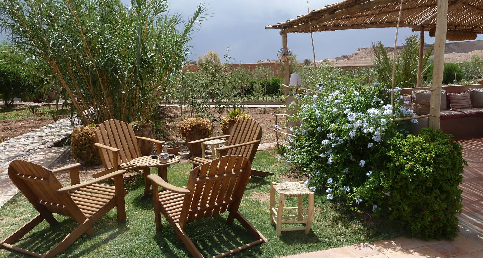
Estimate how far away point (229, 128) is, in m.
6.555
